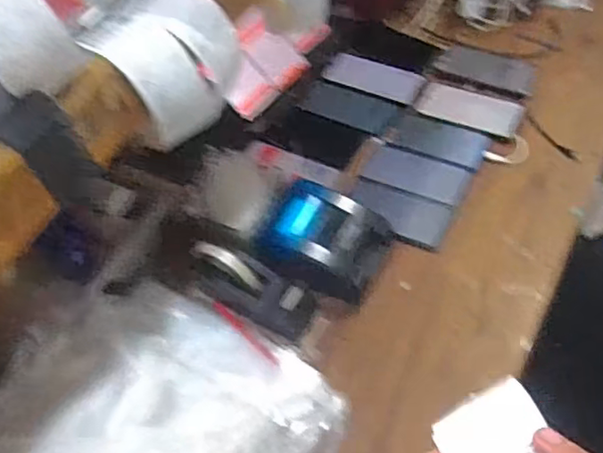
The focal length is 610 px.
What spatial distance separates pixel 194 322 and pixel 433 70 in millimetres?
564

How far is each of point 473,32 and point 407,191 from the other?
34.7cm

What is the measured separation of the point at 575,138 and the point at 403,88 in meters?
0.289

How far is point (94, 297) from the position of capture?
792 millimetres

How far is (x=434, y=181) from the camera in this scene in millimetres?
910

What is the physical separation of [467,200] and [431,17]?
1.321 ft

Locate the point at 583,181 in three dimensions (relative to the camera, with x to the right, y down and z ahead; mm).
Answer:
(420, -68, 862)

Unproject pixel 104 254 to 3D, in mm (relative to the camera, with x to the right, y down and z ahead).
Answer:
(-238, 35, 817)

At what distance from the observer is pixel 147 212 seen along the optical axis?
2.814ft

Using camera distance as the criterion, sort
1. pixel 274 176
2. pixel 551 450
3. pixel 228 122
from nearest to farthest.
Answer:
pixel 551 450 < pixel 274 176 < pixel 228 122

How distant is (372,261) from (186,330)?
248mm

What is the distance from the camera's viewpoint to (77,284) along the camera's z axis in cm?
78.7

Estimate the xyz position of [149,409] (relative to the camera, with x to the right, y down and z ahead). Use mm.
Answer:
(-157, 194, 683)

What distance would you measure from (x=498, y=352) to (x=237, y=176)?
41.2 cm

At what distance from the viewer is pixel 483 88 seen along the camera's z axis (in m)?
0.979

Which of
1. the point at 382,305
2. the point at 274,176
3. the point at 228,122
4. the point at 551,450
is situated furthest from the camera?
the point at 228,122

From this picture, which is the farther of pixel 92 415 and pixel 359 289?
pixel 359 289

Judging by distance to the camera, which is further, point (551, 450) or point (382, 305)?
point (382, 305)

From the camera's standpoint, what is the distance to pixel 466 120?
37.15 inches

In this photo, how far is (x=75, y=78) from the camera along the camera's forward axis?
0.510 metres

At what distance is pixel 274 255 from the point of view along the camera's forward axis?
819 millimetres

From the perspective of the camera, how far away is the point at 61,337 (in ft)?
2.462

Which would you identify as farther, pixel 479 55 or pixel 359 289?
pixel 479 55
